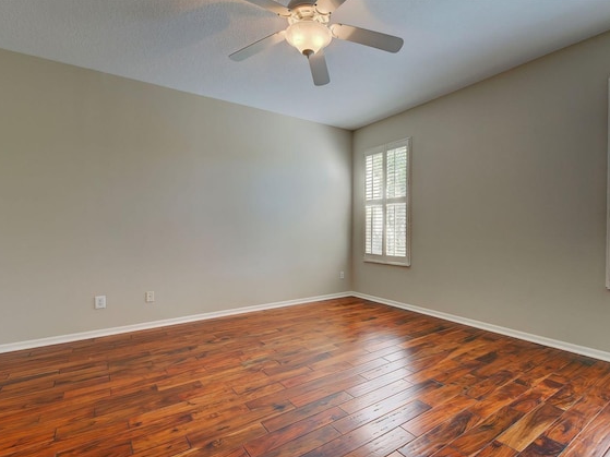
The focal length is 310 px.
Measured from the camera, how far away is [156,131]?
139 inches

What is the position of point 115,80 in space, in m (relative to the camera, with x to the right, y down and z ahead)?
(-1.96, -1.54, 3.31)

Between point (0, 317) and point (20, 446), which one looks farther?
point (0, 317)

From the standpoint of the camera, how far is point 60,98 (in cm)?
308

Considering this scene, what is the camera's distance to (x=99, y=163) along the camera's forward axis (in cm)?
325

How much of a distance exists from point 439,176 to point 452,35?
164 cm

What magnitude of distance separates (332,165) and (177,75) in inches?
96.0

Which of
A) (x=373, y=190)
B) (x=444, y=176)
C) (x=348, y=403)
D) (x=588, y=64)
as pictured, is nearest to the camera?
(x=348, y=403)

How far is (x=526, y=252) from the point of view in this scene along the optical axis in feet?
9.70

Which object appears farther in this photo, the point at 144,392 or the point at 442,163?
the point at 442,163

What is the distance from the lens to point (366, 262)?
15.9 ft

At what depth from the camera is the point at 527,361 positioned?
8.12 ft

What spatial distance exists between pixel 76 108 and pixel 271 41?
2234 millimetres

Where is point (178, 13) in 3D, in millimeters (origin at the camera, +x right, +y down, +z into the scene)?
(-925, -1581, 2328)

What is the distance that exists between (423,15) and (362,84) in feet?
3.79

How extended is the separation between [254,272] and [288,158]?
1653 mm

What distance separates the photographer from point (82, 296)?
3.18 meters

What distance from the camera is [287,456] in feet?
4.92

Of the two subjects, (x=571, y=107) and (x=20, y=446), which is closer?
(x=20, y=446)

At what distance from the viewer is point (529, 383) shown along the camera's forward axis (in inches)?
83.8

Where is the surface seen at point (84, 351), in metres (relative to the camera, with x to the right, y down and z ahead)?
(-1.95, 1.10, 2.86)

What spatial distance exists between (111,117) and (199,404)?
2.93 metres

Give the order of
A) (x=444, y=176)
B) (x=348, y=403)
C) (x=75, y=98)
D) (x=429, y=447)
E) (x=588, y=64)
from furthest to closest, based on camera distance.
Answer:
(x=444, y=176) → (x=75, y=98) → (x=588, y=64) → (x=348, y=403) → (x=429, y=447)
